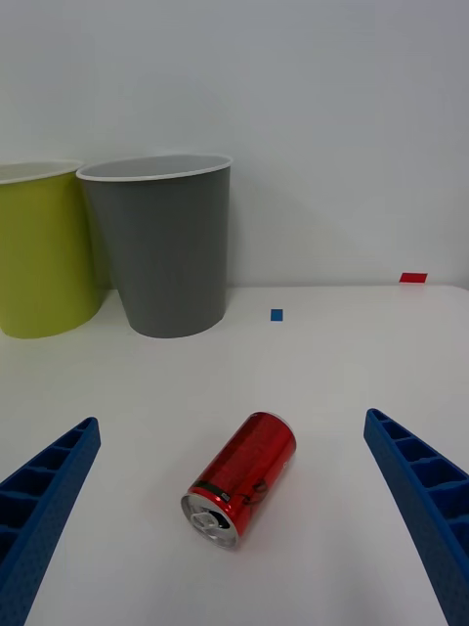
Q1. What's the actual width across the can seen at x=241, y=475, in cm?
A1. 4.9 cm

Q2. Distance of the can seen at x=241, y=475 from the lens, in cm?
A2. 29.4 cm

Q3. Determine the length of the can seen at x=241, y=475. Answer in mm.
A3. 113 mm

